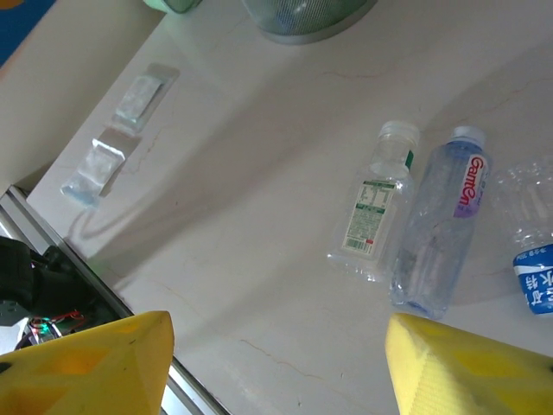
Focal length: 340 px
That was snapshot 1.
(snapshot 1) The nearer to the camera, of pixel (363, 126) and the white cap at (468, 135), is the white cap at (468, 135).
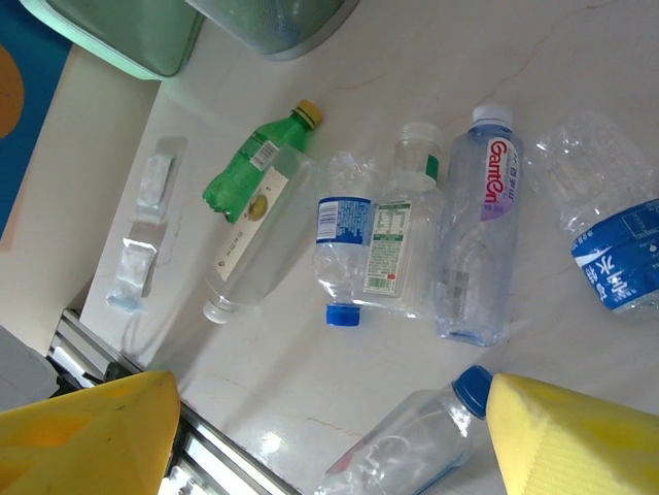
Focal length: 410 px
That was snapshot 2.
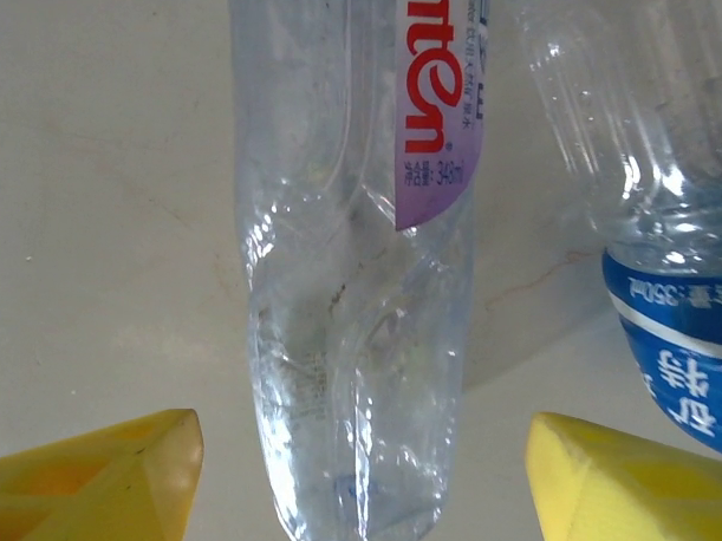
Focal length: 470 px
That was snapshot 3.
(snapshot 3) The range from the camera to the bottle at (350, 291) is 9.4 centimetres.
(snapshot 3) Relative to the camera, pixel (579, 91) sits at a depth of 12.7 centimetres.
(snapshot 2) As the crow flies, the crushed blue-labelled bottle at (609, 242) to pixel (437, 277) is 11.2 centimetres.
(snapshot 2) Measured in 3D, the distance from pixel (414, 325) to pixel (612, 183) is 17.9 centimetres.
